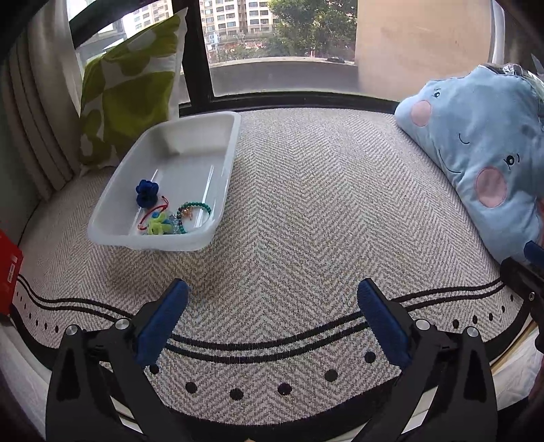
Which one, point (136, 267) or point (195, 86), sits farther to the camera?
point (195, 86)

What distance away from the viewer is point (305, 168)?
13.91 inches

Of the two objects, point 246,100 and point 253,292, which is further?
point 246,100

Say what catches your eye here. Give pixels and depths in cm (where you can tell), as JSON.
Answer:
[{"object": "teal bead bracelet", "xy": [196, 208]}, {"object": "white plastic tray", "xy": [218, 143], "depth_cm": 38.5}, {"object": "green-and-white pillow", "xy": [133, 88], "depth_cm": 31.7}, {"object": "red cord bracelet", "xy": [150, 211]}, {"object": "red box", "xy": [9, 272]}]

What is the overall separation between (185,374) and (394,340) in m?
0.212

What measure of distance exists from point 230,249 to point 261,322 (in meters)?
0.101

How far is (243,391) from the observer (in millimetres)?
158

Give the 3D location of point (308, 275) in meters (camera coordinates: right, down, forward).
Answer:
(0.044, 0.063, 0.237)

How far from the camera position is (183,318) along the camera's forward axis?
0.208 metres

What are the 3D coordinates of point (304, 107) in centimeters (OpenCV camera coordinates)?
(9.4, -32.3, 52.4)

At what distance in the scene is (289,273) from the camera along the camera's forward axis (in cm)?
24.0

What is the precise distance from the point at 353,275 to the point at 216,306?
0.165 metres

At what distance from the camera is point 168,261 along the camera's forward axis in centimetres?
25.3

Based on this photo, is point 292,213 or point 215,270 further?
point 292,213

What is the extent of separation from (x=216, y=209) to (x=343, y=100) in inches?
21.27

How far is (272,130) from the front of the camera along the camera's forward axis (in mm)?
441

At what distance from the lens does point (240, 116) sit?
339mm

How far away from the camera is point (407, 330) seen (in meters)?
0.061
